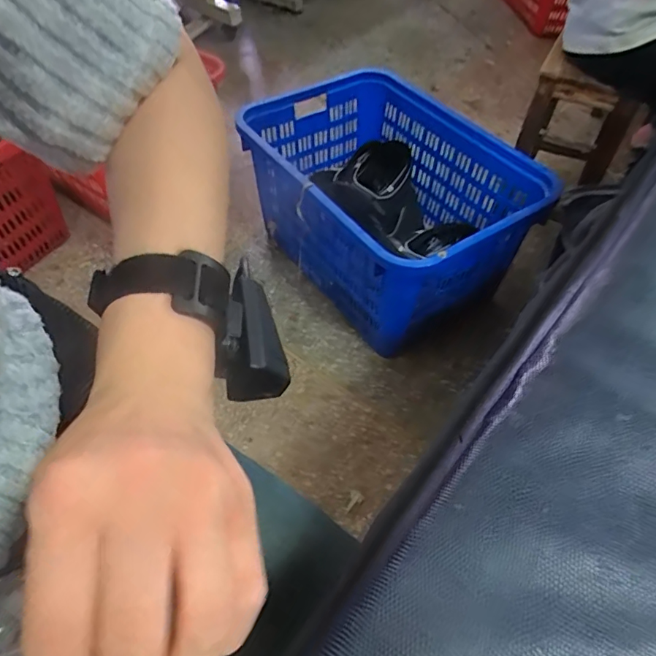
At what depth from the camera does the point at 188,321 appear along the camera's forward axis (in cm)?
23.0

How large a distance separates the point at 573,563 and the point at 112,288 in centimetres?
23.8

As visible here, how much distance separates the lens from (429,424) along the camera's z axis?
1.04 meters

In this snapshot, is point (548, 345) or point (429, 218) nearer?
point (548, 345)

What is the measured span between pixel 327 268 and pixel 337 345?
0.18m

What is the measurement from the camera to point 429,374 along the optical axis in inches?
44.44

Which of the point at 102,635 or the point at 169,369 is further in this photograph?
the point at 169,369

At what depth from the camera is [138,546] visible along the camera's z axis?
143 mm

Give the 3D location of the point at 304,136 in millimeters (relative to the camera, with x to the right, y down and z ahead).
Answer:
(-63, -507, 1313)

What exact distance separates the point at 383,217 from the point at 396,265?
423 millimetres

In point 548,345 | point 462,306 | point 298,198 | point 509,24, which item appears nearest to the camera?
point 548,345

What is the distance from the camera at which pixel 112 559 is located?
14.0 cm

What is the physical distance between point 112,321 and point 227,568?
0.12m

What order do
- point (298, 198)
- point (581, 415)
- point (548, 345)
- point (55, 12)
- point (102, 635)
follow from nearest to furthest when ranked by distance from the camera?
point (102, 635), point (55, 12), point (581, 415), point (548, 345), point (298, 198)

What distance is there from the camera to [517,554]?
209 millimetres

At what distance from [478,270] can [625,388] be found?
0.90 meters

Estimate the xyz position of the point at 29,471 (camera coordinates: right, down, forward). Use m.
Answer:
(-0.151, 0.073, 0.251)

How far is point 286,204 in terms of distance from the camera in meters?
1.13

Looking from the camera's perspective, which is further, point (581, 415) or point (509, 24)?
point (509, 24)

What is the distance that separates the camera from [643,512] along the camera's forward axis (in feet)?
0.72

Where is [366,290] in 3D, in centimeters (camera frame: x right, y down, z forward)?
(8.1, -7.9, 104.4)

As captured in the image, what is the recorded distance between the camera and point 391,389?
42.47 inches

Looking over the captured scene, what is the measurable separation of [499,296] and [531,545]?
1.15 m
